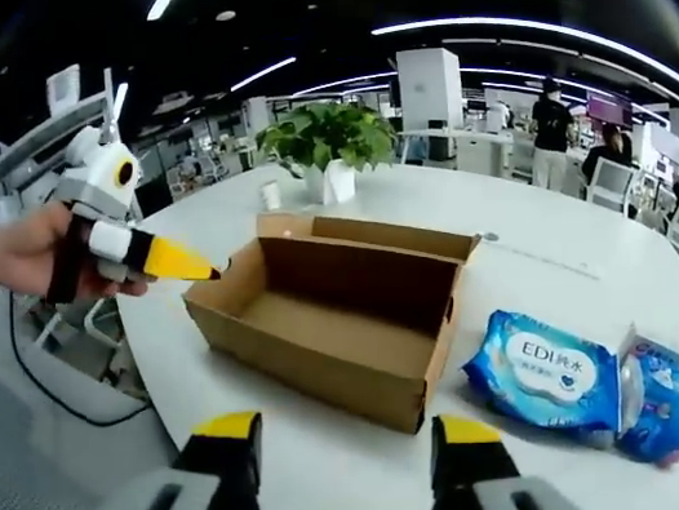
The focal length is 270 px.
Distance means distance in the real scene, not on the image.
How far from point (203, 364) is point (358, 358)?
0.200m

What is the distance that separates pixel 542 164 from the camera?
1.991 meters

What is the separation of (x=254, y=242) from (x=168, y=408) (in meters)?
0.260

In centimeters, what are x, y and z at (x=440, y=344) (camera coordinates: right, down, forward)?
(7.6, 6.5, 18.5)

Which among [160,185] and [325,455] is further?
[160,185]

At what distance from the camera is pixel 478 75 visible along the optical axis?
4583 millimetres

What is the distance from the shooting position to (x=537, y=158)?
201.7cm

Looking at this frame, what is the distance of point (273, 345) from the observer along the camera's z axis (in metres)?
0.226

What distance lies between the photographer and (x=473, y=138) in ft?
8.626

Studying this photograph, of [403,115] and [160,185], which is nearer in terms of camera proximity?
[160,185]

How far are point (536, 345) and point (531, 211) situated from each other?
549mm

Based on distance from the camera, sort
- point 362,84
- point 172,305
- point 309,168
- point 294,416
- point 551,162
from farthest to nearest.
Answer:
point 362,84, point 551,162, point 309,168, point 172,305, point 294,416

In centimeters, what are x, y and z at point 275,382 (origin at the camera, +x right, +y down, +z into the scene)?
(-7.1, 13.7, 26.6)

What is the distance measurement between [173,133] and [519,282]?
21.588ft

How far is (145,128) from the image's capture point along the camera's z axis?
14.150ft

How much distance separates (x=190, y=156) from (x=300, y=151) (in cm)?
591.2

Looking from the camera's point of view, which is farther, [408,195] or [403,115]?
[403,115]

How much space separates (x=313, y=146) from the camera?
25.94 inches

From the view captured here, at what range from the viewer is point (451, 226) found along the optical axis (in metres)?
0.550

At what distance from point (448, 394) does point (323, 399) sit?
12.4cm

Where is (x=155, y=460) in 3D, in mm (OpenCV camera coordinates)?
(-180, 186, 157)

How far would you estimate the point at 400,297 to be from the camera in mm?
316

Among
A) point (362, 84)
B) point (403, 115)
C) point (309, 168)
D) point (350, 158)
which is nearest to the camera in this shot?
point (350, 158)
